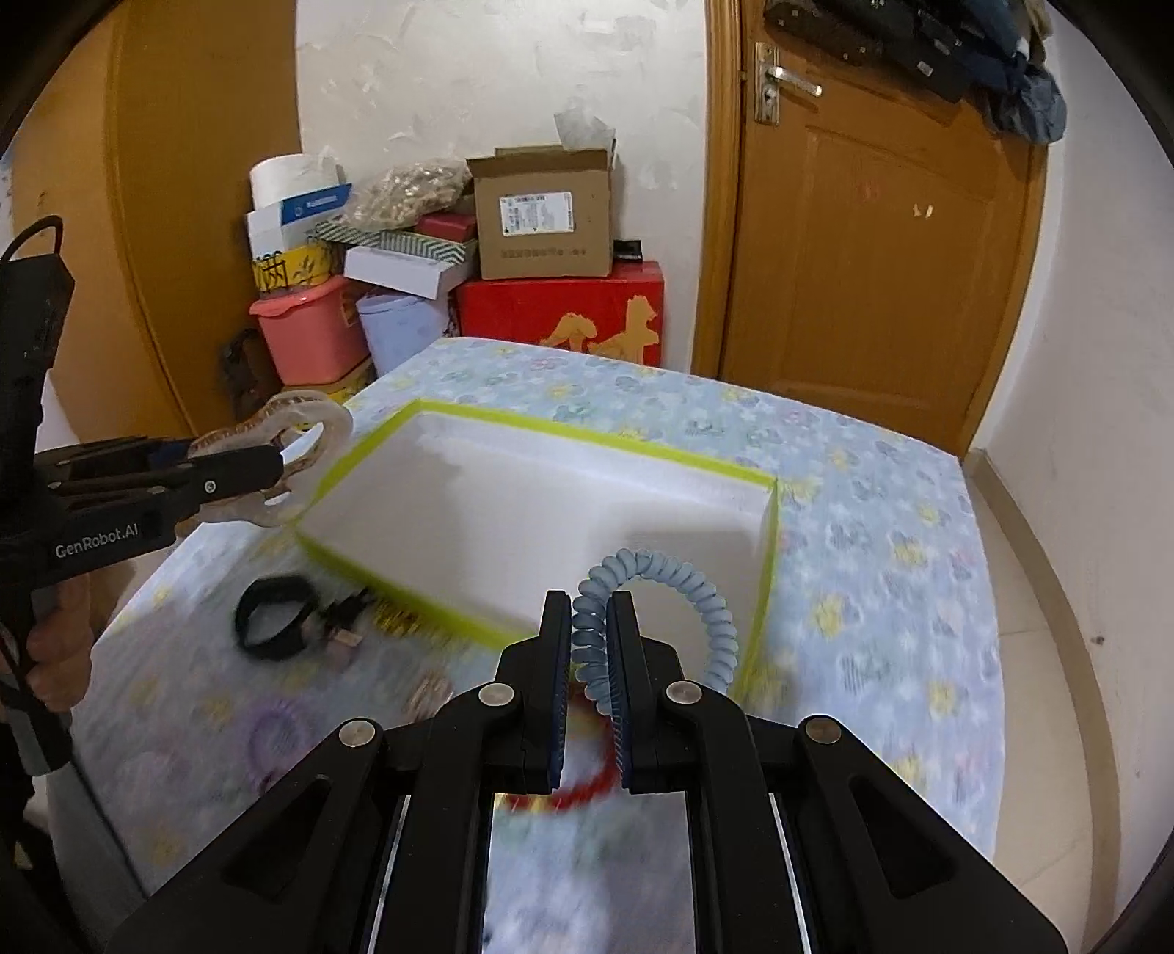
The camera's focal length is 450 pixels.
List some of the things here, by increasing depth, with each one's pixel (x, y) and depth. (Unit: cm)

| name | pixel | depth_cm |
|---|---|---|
| red beaded bracelet | [607, 779] | 16.4 |
| black wristband | [290, 641] | 20.3 |
| white box with green rim | [466, 516] | 28.5 |
| toilet paper roll | [274, 180] | 57.5 |
| brown cardboard box | [541, 211] | 68.6 |
| pink plastic bin | [315, 335] | 74.0 |
| red cardboard box | [618, 315] | 80.4 |

